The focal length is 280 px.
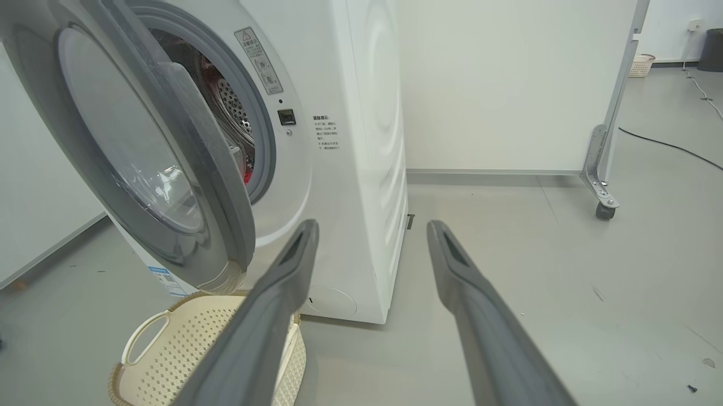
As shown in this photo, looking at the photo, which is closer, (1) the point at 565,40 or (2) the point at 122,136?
(2) the point at 122,136

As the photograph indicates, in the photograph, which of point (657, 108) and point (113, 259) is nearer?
point (113, 259)

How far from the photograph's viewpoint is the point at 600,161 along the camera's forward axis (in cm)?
85.7

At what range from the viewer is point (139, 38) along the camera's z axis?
20.3cm

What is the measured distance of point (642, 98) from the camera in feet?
5.075

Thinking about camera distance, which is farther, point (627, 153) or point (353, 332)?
point (627, 153)

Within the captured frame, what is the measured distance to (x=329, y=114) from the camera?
0.352m

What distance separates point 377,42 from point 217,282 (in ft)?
1.477

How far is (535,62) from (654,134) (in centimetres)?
93.6

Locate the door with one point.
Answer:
(186, 168)

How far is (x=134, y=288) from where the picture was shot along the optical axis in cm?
85.5

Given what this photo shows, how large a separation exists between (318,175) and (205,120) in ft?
0.601

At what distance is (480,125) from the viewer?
880 millimetres

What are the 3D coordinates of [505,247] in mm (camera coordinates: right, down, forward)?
(407, 66, 779)

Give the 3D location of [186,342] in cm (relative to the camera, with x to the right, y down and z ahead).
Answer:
(-36.4, 24.7, 57.2)

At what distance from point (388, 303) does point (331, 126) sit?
0.410 meters

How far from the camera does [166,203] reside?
526mm

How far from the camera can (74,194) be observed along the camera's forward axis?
1046 mm
